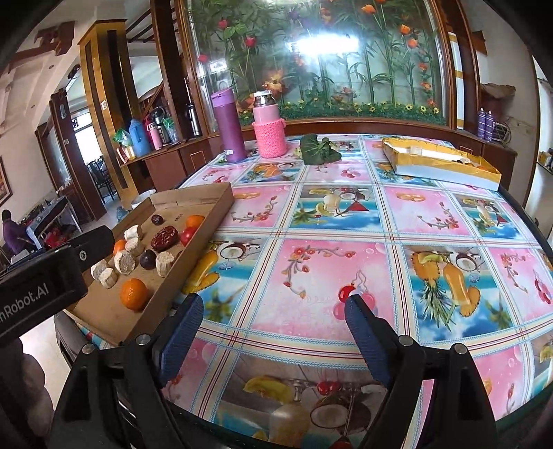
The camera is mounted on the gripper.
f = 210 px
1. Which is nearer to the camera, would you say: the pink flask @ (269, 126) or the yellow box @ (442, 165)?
The yellow box is closer.
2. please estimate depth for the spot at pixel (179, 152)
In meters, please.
The camera is 1.392 m from the spot at pixel (179, 152).
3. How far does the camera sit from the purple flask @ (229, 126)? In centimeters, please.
Estimated at 52.1 cm.
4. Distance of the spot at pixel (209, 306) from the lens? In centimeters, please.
Approximately 19.7 cm.
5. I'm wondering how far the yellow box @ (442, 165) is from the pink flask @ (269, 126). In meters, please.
0.418 m or so.
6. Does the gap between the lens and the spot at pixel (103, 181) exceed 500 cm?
no
